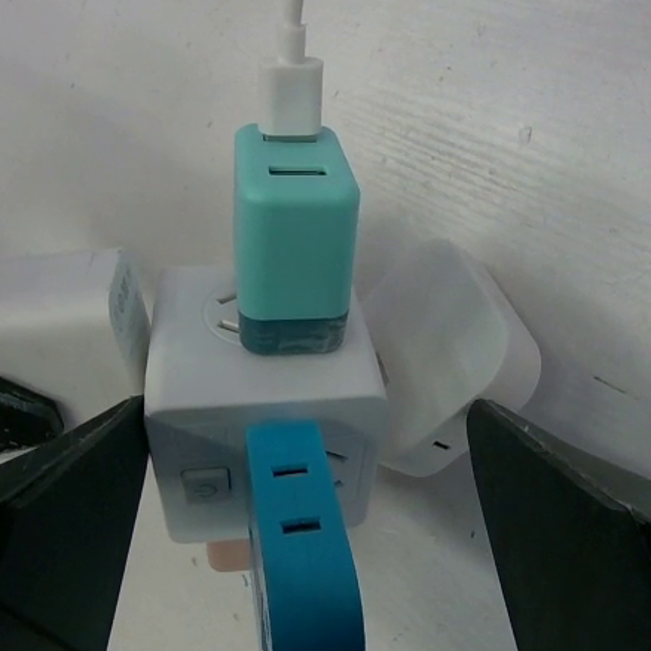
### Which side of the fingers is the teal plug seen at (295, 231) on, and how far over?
0.3 cm to the left

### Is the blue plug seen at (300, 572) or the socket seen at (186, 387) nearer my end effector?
The socket

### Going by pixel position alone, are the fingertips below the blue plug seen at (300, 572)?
No

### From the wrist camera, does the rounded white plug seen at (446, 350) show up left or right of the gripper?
Right

